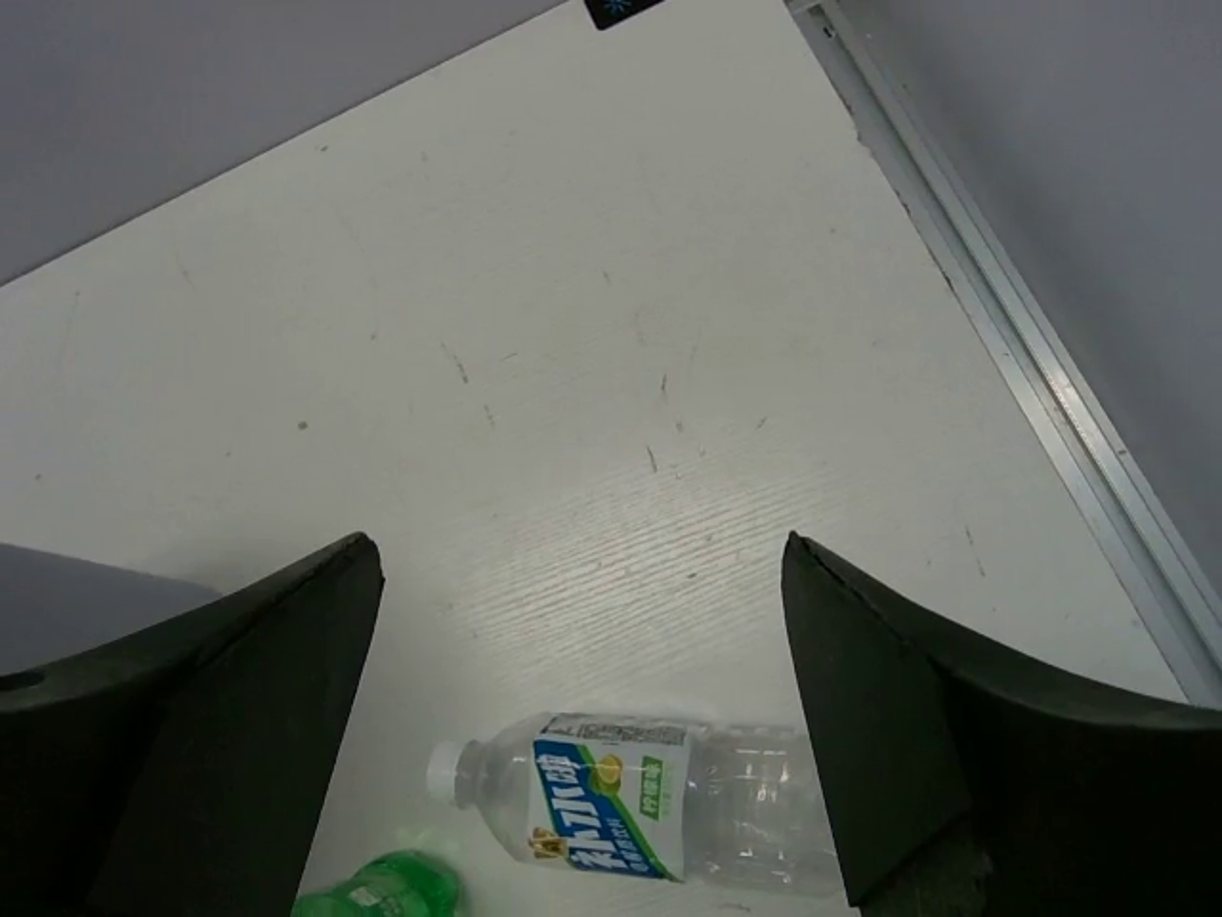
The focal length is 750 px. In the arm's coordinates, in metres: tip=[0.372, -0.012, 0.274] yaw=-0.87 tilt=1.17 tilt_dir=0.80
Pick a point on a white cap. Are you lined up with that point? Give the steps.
White cap: pixel (443, 763)
Spot straight below the gripper: (717, 632)
Offset right in the image ≈ -0.132 m
Offset up in the image ≈ -0.065 m
Image right, in the arm's axes = (cos(yaw), sin(yaw)) = (cos(-0.87), sin(-0.87)) = (0.645, -0.764)
Image up, in the arm's axes = (-sin(yaw), cos(yaw)) = (0.764, 0.645)
Move = offset right × image right + offset up × image up = -0.132 × (0.645, -0.764) + (-0.065) × (0.764, 0.645) = (-0.135, 0.059) m
New position = tip + move = (0.372, -0.012) + (-0.135, 0.059) = (0.237, 0.047) m
Length of the move = √((-0.135)² + 0.059²) = 0.147 m
Lined up (within 0.02 m)? 0.147 ≥ 0.02, so no
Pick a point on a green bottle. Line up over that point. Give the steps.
Green bottle: pixel (405, 883)
Spot straight below the gripper: (717, 632)
Offset right in the image ≈ -0.147 m
Offset up in the image ≈ -0.120 m
Image right, in the arm's axes = (cos(yaw), sin(yaw)) = (cos(-0.87), sin(-0.87)) = (0.645, -0.764)
Image up, in the arm's axes = (-sin(yaw), cos(yaw)) = (0.764, 0.645)
Move = offset right × image right + offset up × image up = -0.147 × (0.645, -0.764) + (-0.120) × (0.764, 0.645) = (-0.186, 0.035) m
New position = tip + move = (0.372, -0.012) + (-0.186, 0.035) = (0.186, 0.023) m
Length of the move = √((-0.186)² + 0.035²) = 0.189 m
Lined up before moving (within 0.02 m)? 0.189 ≥ 0.02, so no
